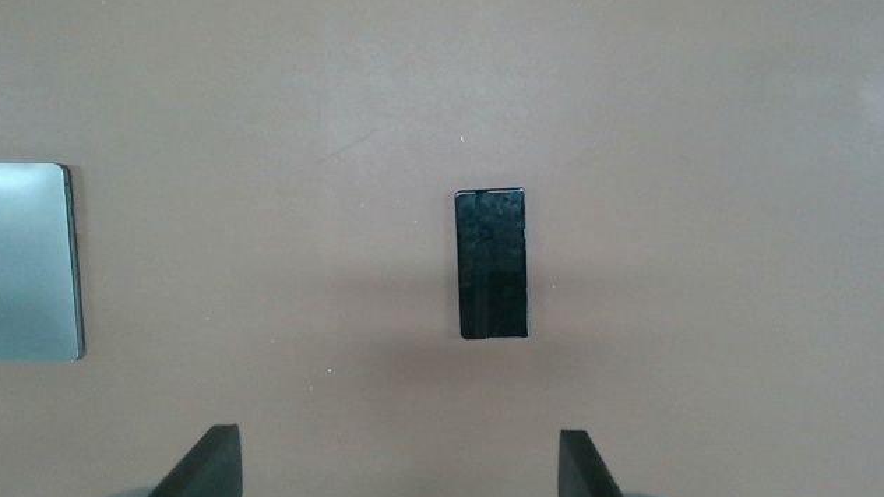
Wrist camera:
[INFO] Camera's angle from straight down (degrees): 8
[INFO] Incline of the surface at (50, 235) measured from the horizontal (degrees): 2
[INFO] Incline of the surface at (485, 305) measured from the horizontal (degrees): 2
